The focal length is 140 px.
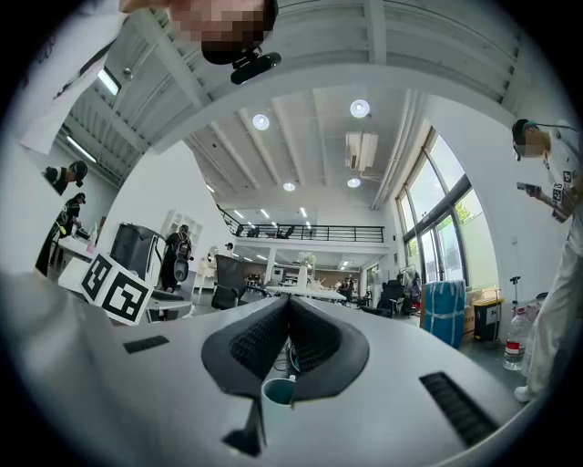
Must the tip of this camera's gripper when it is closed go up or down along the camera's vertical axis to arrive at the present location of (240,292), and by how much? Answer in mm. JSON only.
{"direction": "down", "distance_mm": 687}

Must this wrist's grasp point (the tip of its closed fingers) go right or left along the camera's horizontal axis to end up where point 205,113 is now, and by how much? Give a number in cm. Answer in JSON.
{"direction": "left", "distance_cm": 98.1}

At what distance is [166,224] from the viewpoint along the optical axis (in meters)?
2.442

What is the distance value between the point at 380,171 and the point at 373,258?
3736mm

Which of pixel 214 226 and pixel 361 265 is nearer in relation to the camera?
pixel 214 226

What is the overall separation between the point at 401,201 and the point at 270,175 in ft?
19.388

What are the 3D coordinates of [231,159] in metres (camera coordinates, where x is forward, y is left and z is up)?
(5.591, 2.809, 3.279)

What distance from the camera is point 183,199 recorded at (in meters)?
2.851

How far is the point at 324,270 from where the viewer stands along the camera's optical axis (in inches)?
259.34

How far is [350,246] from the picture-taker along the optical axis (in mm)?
5325

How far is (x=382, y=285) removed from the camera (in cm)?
455.0

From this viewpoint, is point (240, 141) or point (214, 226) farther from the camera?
point (240, 141)

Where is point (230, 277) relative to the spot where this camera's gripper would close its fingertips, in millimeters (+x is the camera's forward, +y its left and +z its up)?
(1395, 729, -500)

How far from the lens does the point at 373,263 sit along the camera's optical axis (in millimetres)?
5986

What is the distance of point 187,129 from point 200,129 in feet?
14.909

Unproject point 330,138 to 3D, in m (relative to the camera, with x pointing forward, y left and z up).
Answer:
(4.202, -1.288, 3.234)

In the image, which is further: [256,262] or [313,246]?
[256,262]

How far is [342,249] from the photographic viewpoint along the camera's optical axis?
17.657ft

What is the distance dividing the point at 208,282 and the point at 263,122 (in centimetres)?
484.6

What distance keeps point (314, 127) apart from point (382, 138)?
7.483ft

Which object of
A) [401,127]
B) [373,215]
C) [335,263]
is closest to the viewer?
[401,127]

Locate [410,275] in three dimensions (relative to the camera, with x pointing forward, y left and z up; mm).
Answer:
(2997, -3190, -1203)

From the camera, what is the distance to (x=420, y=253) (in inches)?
122.13

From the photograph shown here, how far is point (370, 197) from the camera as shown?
5760 millimetres

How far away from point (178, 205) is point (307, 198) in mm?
5150

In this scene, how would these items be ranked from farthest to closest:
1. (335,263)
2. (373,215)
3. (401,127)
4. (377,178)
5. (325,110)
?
(335,263) > (373,215) > (377,178) > (325,110) > (401,127)

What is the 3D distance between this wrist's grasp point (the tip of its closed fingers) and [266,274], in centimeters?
605.4
